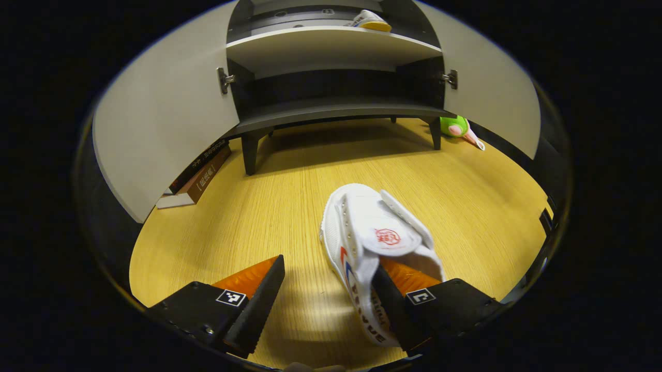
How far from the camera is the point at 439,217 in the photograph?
0.199 metres

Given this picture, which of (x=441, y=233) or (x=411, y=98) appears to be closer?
(x=441, y=233)

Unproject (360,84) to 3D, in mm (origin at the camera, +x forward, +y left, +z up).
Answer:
(446, -103, 400)

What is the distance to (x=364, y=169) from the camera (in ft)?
1.004

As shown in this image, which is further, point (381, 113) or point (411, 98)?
point (411, 98)

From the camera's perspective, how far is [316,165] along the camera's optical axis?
0.332m

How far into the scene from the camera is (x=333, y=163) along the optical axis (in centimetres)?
33.4

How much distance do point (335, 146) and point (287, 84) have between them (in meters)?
0.294

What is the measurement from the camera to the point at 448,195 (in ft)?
0.760

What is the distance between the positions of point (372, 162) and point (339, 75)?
37.6 centimetres

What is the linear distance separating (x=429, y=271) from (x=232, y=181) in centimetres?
38.5

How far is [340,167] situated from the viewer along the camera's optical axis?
1.044 feet

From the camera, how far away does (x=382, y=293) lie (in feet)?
0.310

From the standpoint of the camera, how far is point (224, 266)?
0.539ft

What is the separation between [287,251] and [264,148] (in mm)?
354

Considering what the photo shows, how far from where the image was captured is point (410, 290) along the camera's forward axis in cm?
8.1

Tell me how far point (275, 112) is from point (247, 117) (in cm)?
6.3

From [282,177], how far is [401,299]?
0.293 metres

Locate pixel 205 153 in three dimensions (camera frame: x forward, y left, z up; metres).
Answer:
(0.313, 0.306, 0.100)

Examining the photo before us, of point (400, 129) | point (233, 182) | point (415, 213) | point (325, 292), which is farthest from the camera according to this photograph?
point (400, 129)

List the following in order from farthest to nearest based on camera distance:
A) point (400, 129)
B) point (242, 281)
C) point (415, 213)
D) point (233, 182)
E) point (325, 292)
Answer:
point (400, 129) → point (233, 182) → point (415, 213) → point (325, 292) → point (242, 281)

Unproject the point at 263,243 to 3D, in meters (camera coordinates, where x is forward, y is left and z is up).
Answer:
(0.196, 0.088, -0.082)

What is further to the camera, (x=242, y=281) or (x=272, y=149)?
(x=272, y=149)
